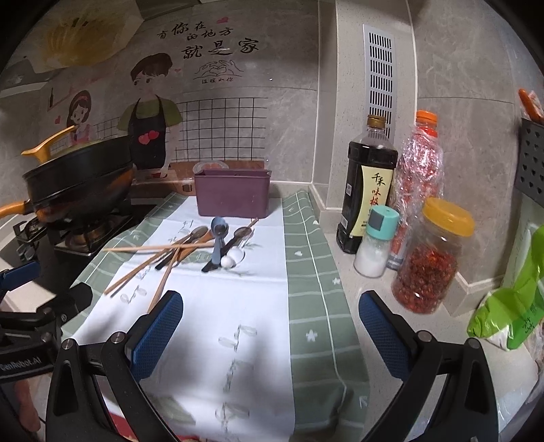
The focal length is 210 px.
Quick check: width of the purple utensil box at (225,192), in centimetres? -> 17.8 centimetres.
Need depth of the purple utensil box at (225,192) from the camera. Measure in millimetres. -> 482 millimetres.
